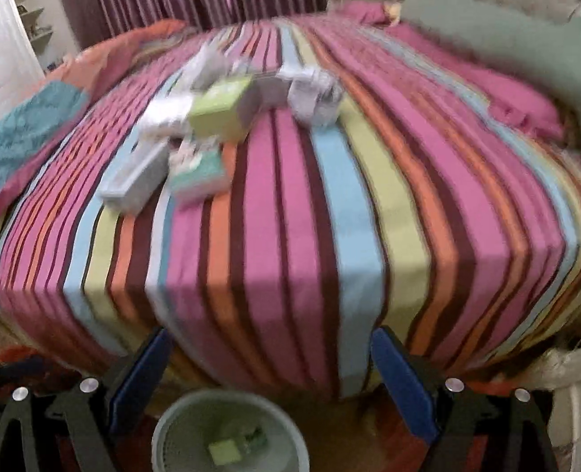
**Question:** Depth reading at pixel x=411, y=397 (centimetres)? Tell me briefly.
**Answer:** 7.1 centimetres or so.

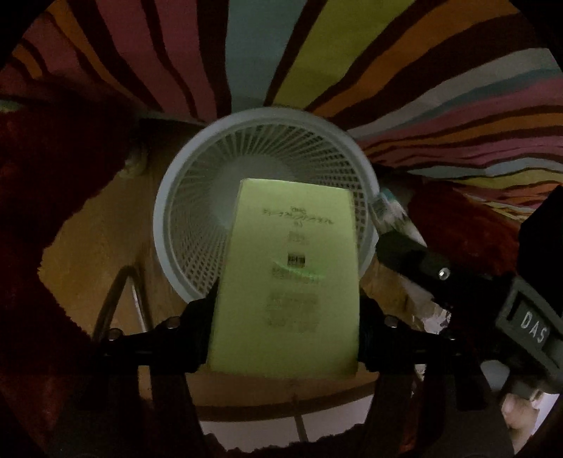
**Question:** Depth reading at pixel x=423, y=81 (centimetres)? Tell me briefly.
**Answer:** 8.1 centimetres or so.

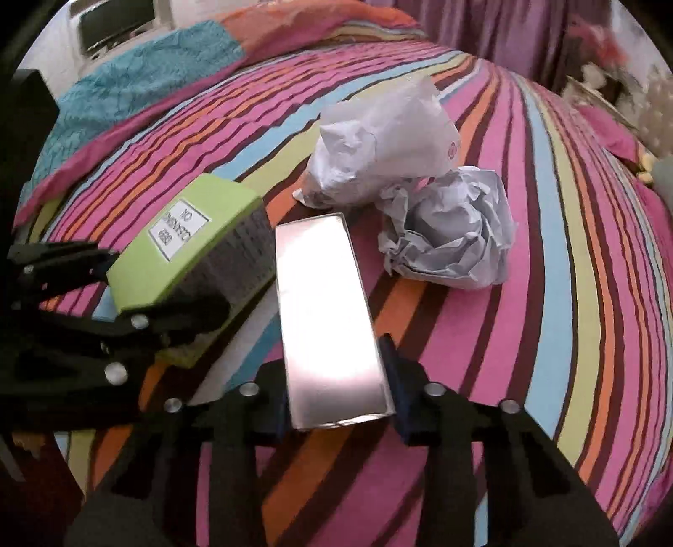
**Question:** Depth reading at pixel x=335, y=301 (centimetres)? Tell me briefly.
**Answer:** 8.6 centimetres or so.

